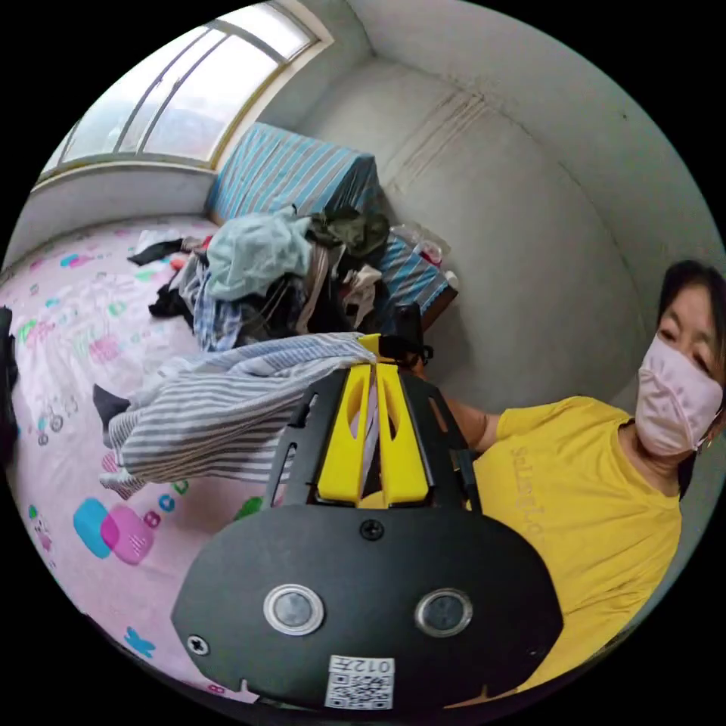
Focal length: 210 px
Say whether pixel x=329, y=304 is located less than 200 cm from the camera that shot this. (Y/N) Y.
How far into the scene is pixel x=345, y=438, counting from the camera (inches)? Roughly 3.1 in.
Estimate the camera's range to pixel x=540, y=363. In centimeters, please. The depth is 161.6 cm.
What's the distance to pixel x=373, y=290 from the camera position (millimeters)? About 1332 mm from the camera.
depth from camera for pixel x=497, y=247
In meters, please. It's about 1.399 m away.
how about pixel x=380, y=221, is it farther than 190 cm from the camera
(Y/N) N.
